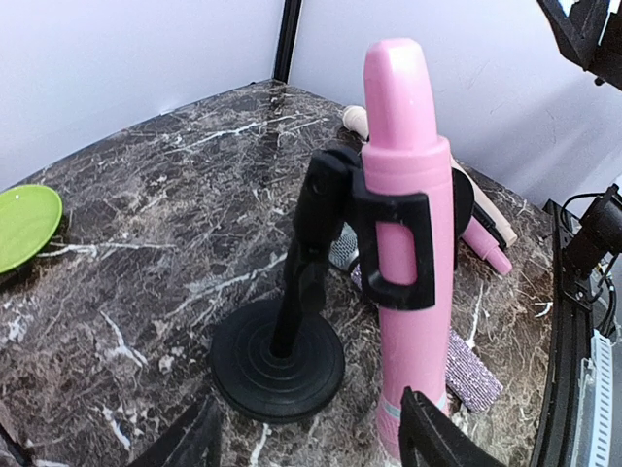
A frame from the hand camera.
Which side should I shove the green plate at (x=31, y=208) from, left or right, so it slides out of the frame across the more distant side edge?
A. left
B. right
A.

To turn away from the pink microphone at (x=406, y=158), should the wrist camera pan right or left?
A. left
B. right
A.

